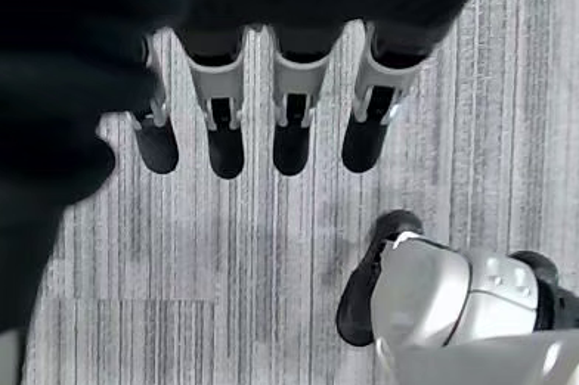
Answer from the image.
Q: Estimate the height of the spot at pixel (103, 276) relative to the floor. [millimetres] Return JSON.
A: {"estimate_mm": 0}
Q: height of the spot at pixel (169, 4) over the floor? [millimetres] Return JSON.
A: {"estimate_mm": 532}
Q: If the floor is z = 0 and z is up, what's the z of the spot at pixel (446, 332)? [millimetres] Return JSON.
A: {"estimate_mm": 310}
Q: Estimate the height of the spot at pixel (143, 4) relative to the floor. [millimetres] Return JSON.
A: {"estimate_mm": 535}
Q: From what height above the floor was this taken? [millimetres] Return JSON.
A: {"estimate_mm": 589}
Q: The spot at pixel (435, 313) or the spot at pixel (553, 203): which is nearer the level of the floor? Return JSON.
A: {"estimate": "spot at pixel (553, 203)"}
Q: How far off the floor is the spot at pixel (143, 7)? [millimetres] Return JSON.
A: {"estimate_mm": 535}
